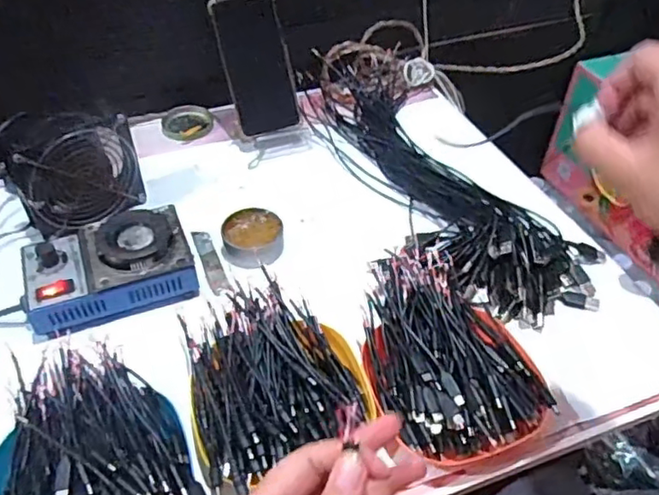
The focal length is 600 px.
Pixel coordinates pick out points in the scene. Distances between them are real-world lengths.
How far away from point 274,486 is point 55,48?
638 mm

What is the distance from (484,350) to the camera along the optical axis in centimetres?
49.6

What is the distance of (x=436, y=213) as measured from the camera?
2.210 ft

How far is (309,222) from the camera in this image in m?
0.663

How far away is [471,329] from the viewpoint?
50.8 centimetres

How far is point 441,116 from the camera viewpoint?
32.02 inches

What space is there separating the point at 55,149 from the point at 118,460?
335mm

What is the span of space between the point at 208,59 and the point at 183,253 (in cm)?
33.4

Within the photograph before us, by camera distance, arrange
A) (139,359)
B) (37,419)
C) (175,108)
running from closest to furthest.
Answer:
(37,419)
(139,359)
(175,108)

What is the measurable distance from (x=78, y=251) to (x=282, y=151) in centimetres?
28.4

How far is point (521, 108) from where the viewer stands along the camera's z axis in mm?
908

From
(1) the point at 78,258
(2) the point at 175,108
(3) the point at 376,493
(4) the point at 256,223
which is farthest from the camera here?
(2) the point at 175,108

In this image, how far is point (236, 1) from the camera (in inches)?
27.66

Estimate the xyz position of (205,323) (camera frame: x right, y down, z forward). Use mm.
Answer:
(-107, 66, 518)

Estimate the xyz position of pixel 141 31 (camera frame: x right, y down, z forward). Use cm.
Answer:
(-23.8, -27.4, 76.4)

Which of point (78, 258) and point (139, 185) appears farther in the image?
point (139, 185)

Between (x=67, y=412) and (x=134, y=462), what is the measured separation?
2.64 inches

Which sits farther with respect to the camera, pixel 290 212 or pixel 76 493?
pixel 290 212

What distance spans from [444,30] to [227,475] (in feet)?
2.237

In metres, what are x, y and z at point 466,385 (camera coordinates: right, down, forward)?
(0.104, 0.105, 0.458)

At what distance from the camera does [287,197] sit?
694 millimetres

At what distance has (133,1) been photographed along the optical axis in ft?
2.433

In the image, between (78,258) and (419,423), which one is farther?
(78,258)
